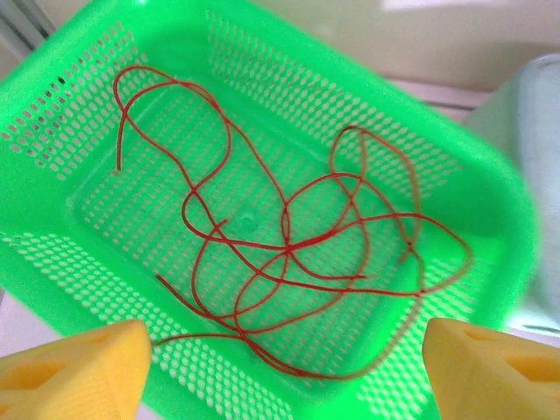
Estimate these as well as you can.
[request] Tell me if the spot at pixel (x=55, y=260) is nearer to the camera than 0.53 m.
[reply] Yes.
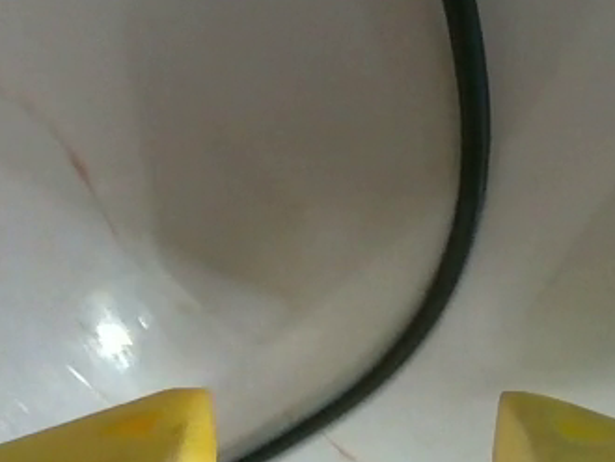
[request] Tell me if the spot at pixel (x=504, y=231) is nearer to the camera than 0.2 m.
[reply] Yes.
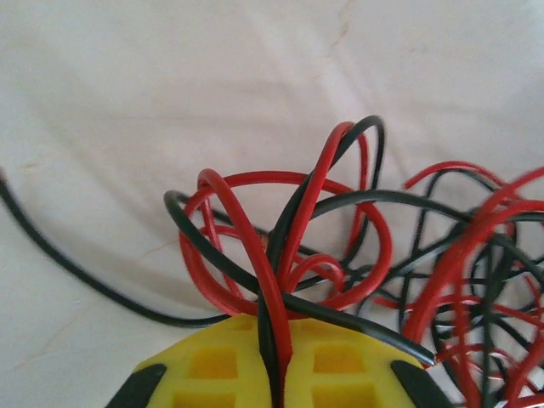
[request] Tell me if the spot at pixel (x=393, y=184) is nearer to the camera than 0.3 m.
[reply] Yes.
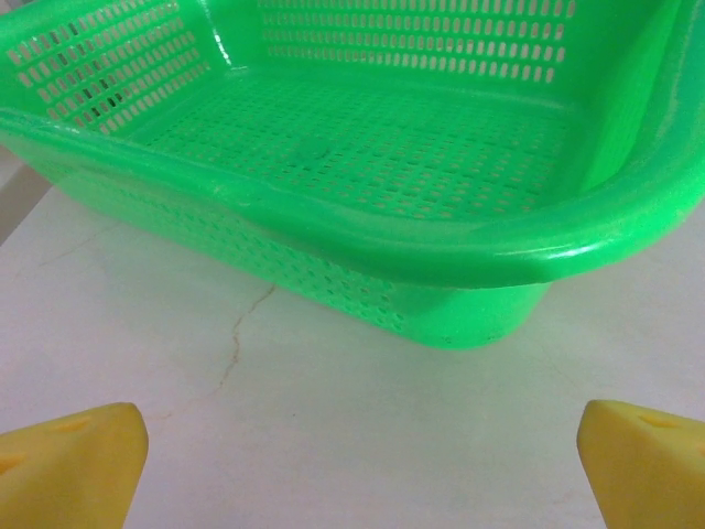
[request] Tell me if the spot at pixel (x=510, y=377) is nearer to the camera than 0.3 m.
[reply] Yes.
